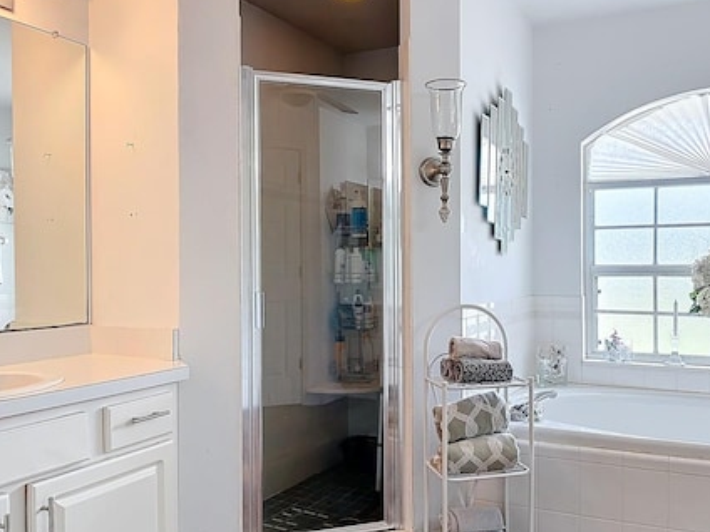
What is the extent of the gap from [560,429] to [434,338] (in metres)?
0.63

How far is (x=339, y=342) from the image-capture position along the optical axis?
2894 millimetres

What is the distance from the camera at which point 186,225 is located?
2478 millimetres

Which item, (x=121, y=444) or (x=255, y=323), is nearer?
(x=121, y=444)

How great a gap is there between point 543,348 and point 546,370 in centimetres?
13

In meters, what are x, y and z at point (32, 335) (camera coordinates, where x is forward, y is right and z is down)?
(2.48, -1.15, 0.25)

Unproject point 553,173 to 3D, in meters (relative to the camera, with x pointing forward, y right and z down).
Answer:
(3.78, 1.17, -0.55)

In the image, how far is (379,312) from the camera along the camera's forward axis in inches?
110

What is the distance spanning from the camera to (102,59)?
2.64 m

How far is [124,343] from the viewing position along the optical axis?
8.52 feet

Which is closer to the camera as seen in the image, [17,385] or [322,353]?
[17,385]

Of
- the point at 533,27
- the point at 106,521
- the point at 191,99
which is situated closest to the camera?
the point at 106,521

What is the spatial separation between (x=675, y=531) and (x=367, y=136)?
77.9 inches

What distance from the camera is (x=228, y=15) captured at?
8.36ft

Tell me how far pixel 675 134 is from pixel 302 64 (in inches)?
88.2

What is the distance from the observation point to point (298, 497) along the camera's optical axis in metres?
2.85

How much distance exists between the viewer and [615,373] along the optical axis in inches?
142

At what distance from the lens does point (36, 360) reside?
2.49 metres

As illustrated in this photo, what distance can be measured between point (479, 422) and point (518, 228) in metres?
1.35

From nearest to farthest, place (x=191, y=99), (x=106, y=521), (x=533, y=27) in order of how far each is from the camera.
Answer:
1. (x=106, y=521)
2. (x=191, y=99)
3. (x=533, y=27)

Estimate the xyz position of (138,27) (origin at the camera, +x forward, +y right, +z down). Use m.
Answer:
(2.55, -0.81, -0.90)

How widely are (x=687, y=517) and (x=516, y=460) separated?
667mm

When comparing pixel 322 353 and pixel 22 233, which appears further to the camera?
pixel 322 353
